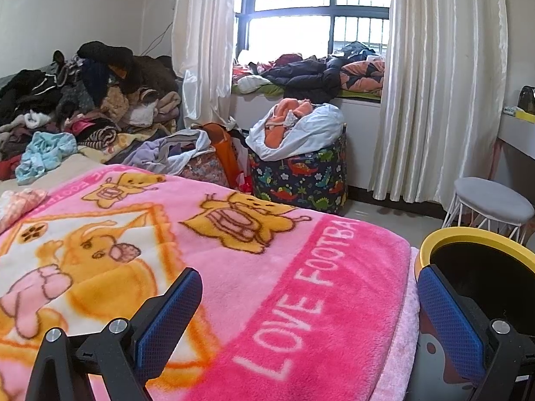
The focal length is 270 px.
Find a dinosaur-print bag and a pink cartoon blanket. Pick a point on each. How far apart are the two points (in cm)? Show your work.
Dinosaur-print bag: pixel (310, 180), depth ≈ 128.5 cm
Pink cartoon blanket: pixel (274, 369), depth ≈ 20.4 cm
Gap across the image ≈ 24.8 cm
Depth gap = 128.5 - 20.4 = 108.1 cm
Distance = √(gap across the image² + depth gap²) = √(24.8² + 108.1²) = 110.9 cm
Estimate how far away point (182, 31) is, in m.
1.536
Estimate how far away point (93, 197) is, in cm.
50.9
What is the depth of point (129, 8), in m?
1.609
